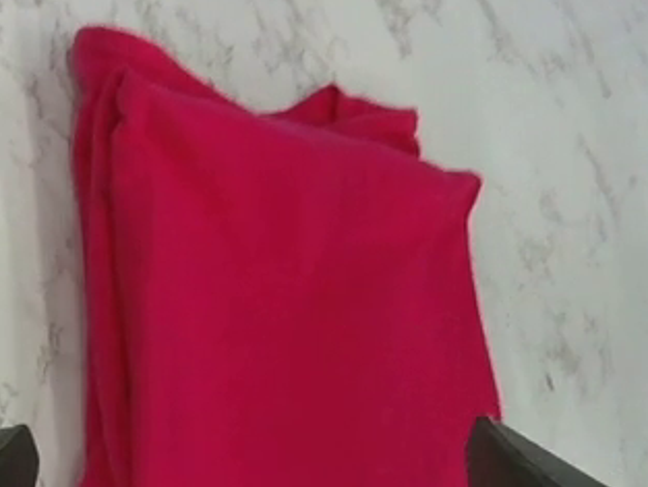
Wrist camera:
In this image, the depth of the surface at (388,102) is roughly 48.7 cm.
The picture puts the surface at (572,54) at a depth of 64.8 cm.
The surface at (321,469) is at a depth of 36.3 cm.
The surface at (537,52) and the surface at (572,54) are 4.8 cm apart.
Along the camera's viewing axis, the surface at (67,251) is 32.6 cm out.
